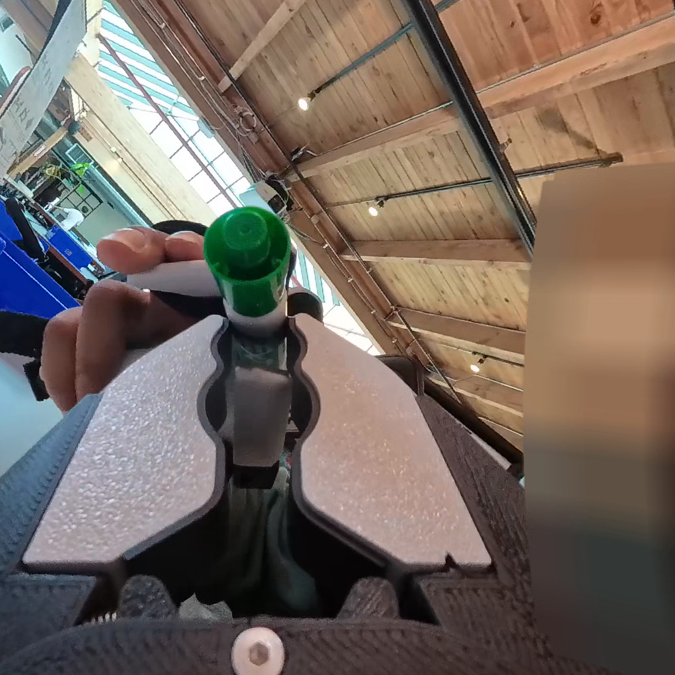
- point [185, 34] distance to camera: 479.4 centimeters.
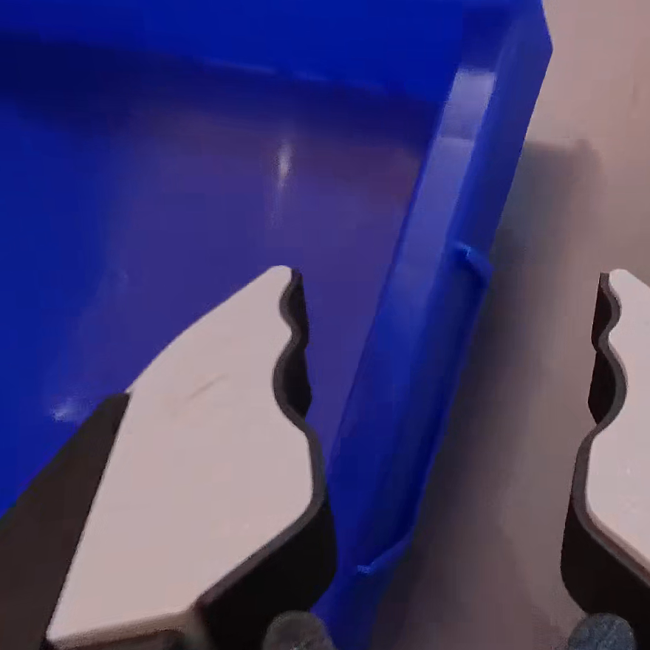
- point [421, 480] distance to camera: 15.4 centimeters.
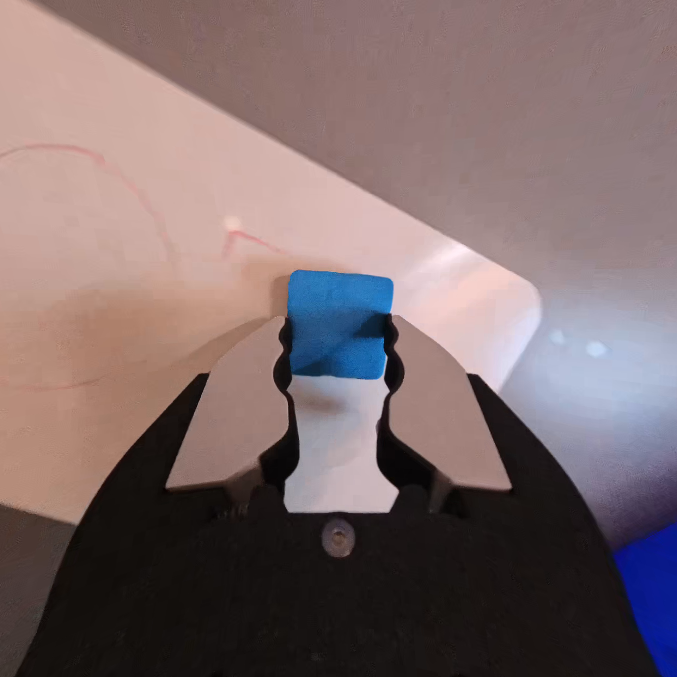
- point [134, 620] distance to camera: 4.1 centimeters.
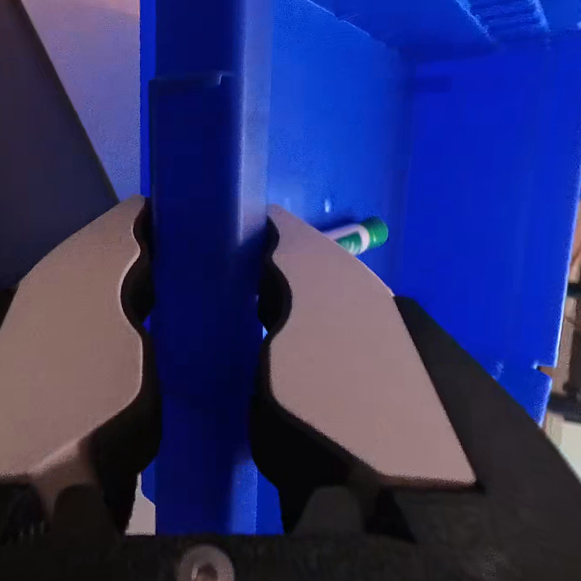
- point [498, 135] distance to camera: 31.4 centimeters.
